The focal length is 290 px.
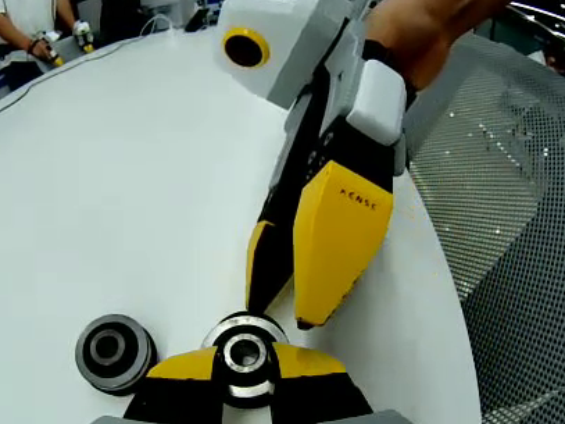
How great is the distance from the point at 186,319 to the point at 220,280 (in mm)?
32

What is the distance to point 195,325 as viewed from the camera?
0.146m

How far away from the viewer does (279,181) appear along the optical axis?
0.168m

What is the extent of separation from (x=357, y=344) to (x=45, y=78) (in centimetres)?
122.9

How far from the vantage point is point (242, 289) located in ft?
0.546

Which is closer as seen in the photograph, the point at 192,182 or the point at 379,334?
the point at 379,334

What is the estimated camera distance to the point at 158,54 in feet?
2.346

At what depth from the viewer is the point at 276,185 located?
0.169 m

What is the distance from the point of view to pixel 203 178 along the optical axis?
0.246 m

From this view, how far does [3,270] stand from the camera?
0.152 m

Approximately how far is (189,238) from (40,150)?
11.95 inches

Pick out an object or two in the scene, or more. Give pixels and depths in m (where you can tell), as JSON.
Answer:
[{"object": "small metal wheel", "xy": [247, 359], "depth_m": 0.121}, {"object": "grey mesh seat", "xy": [540, 234]}]

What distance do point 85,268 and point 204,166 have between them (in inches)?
5.51

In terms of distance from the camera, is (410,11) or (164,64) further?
(164,64)

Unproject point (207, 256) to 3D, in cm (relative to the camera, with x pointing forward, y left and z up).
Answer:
(18.3, 4.8, -2.9)

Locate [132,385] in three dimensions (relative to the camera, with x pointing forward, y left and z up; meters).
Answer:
(0.105, 0.066, -0.081)

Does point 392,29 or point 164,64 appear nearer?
point 392,29

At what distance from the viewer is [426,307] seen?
0.158 m
